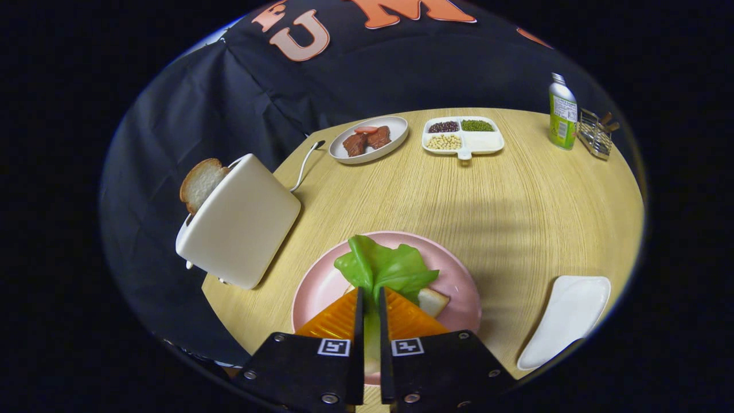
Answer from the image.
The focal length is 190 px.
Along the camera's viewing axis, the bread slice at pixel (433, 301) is 142 mm out.
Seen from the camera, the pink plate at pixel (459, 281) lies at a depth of 153 mm.
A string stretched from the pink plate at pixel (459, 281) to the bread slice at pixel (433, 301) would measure 34 mm.
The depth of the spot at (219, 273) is 201 mm.
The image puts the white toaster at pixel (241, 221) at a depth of 230 mm.
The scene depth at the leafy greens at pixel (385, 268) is 156 mm.
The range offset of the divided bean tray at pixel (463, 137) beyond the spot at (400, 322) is 208 mm.
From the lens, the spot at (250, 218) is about 245 mm away.
